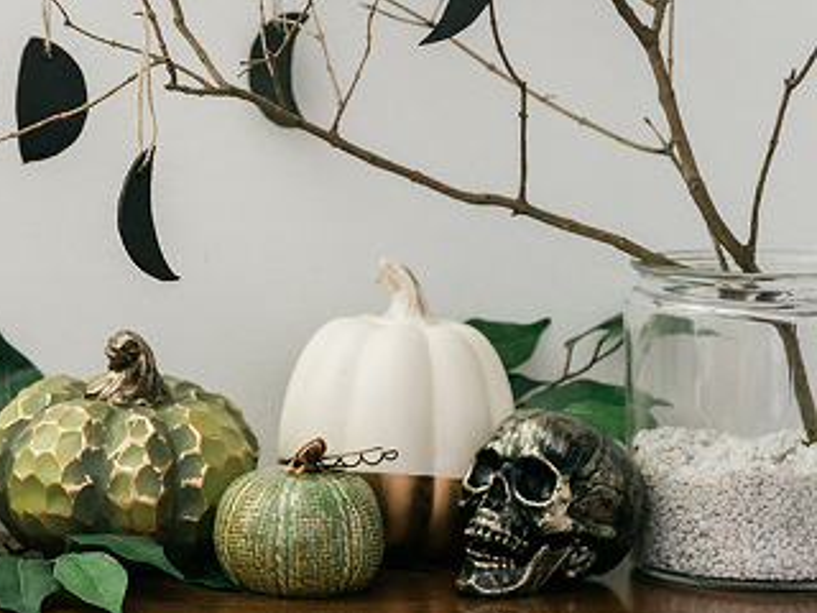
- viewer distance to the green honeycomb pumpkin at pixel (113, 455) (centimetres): 104.0
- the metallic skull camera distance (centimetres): 101.0
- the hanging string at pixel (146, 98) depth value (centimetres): 119.8
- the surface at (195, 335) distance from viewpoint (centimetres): 121.2
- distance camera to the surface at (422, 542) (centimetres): 107.7
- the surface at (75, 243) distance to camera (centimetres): 121.3
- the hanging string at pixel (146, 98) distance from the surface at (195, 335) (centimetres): 15.4
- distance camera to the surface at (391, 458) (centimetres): 106.4
